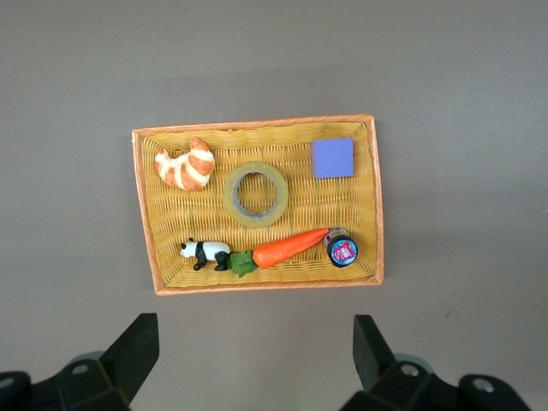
From the wrist camera, does the tape near (255, 220) show up left or right of the gripper?
Options: right | left
Answer: left
if the hand moves 100 centimeters straight ahead, does it still fall short of the tape near (255, 220)
Options: No | Yes
Answer: No
